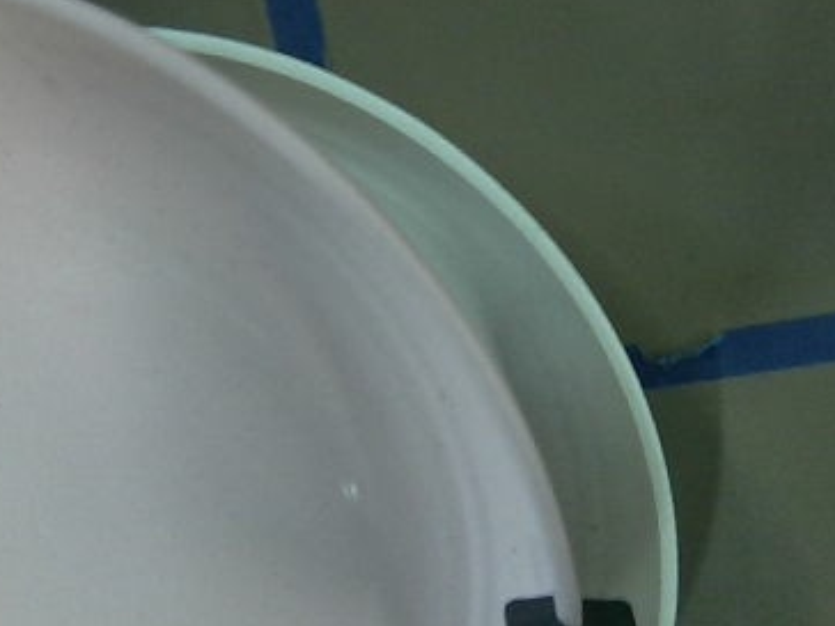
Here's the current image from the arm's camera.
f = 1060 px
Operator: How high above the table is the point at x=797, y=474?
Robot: roughly 0.0 centimeters
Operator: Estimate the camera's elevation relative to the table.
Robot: roughly 20.7 centimeters
